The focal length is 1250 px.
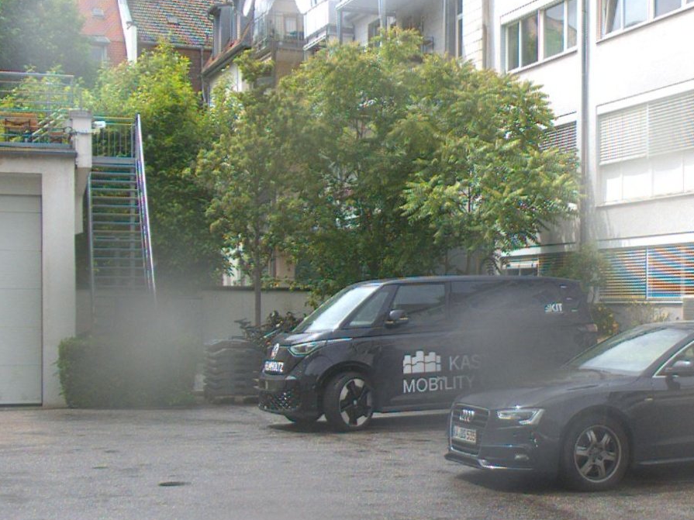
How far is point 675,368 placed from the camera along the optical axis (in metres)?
10.8

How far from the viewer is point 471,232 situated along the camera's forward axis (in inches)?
1171

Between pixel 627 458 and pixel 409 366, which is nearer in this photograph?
pixel 627 458

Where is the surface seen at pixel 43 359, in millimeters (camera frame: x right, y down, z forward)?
(-4936, 1567, 21136)

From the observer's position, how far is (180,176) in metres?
32.4

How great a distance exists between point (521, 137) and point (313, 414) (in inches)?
577

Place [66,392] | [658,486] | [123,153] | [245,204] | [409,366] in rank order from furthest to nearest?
[123,153], [245,204], [66,392], [409,366], [658,486]

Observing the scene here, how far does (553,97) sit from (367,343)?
17.4m

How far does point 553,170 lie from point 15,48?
29690 millimetres

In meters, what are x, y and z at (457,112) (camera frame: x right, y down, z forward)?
(2.54, -3.24, 28.92)

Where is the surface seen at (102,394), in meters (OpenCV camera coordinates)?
(-3.62, 1.92, 19.14)

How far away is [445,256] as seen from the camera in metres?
32.1

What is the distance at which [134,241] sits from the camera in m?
27.2

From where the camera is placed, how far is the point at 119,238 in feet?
105

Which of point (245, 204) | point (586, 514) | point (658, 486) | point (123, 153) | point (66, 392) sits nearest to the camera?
point (586, 514)

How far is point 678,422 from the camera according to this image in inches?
421

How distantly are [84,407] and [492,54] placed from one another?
1957 centimetres

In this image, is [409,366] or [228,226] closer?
[409,366]

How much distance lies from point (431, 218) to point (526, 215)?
5.61m

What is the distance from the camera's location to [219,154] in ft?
90.8

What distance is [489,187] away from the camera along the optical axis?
90.3 feet

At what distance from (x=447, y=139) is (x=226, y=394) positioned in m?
10.2

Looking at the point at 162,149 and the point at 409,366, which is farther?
the point at 162,149
